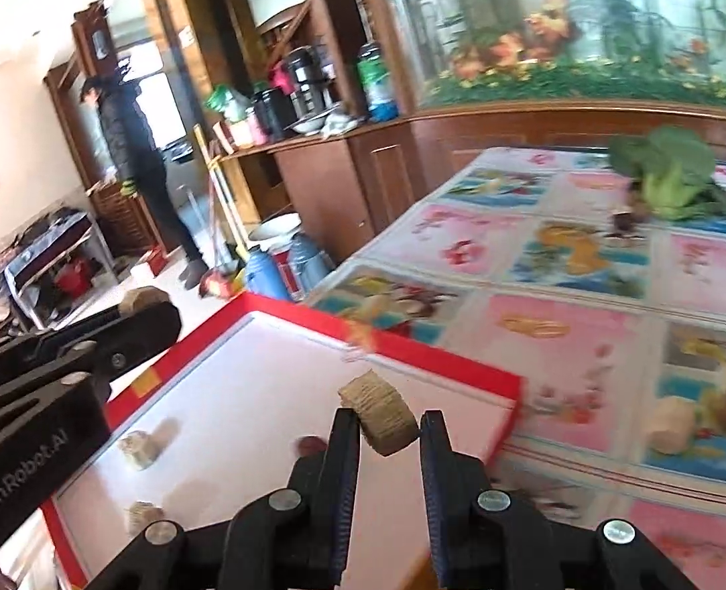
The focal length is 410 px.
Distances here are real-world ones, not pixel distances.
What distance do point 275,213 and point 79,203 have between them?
3242 millimetres

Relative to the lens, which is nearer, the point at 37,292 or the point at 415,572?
the point at 415,572

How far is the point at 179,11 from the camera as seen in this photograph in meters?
1.510

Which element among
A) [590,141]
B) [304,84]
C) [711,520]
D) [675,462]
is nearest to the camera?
[711,520]

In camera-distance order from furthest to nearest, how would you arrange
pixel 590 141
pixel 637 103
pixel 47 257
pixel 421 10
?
1. pixel 47 257
2. pixel 421 10
3. pixel 590 141
4. pixel 637 103

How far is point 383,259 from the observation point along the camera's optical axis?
0.401m

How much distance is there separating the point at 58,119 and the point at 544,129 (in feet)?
15.727

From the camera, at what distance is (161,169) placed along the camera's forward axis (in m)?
2.160

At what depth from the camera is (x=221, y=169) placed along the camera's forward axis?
1930 millimetres

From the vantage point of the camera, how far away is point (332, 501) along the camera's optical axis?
0.078m

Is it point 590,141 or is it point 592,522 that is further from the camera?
point 590,141

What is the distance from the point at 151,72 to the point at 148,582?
18.119 feet

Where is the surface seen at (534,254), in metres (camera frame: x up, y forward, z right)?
(0.038, 0.352, 0.156)

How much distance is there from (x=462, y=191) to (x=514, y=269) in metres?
0.197

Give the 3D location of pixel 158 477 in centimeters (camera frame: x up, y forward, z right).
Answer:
(-11.8, 23.1, -13.8)

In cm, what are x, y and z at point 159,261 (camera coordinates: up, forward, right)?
(27.4, 298.5, -161.4)

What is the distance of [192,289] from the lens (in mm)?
2434

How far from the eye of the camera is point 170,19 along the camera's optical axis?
1.592 meters

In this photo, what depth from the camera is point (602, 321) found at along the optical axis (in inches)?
10.08

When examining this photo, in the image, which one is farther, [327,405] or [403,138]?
[403,138]

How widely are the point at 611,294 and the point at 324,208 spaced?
144.9 centimetres

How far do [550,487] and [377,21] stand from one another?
1.462 meters

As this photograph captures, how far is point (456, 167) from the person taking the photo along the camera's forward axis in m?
1.365
